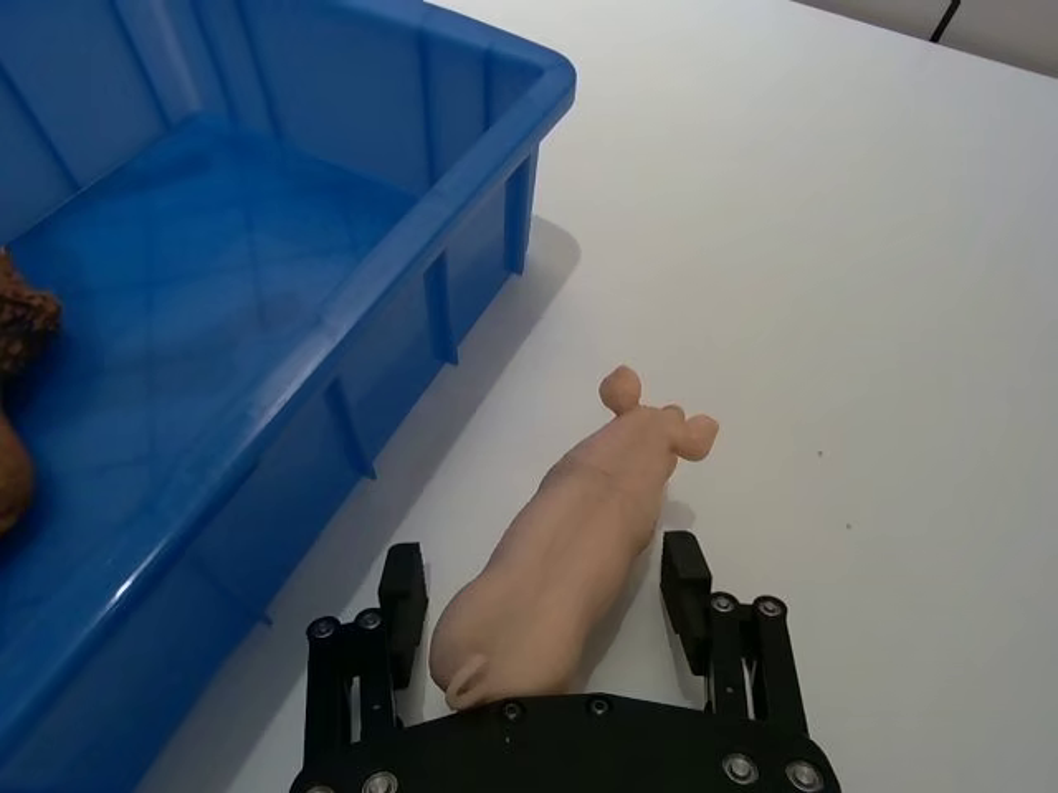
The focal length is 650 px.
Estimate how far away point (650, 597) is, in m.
0.172
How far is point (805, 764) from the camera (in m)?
0.102
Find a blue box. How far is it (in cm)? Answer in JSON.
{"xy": [266, 197], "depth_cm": 24.0}
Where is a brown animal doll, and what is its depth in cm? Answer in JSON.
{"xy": [513, 631], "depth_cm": 12.2}
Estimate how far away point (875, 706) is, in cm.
16.0
